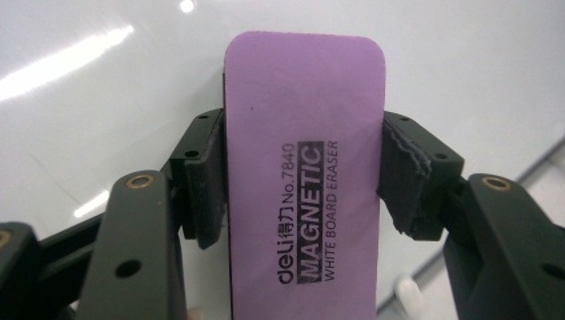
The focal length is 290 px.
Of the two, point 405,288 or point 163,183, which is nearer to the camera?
point 163,183

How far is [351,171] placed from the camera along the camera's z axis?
103 millimetres

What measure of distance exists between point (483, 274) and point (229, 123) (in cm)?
7.8

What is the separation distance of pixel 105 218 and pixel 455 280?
0.086m

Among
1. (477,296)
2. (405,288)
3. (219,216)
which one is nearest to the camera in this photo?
(477,296)

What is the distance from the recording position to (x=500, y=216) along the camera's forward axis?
0.063 m

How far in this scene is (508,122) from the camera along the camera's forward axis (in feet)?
0.565

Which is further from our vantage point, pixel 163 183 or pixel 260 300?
pixel 260 300

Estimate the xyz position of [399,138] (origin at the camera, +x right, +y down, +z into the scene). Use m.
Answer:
(0.038, -0.007, 0.093)

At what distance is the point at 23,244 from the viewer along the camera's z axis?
59mm

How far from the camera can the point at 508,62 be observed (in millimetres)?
172

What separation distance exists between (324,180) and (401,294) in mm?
89

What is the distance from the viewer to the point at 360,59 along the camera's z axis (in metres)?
0.099

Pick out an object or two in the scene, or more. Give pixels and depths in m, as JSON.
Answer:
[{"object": "eraser", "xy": [303, 174], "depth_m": 0.101}]

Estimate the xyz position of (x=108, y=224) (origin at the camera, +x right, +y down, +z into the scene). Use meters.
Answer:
(-0.037, 0.014, 0.062)

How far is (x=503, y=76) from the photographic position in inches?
6.71

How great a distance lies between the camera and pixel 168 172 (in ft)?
0.276
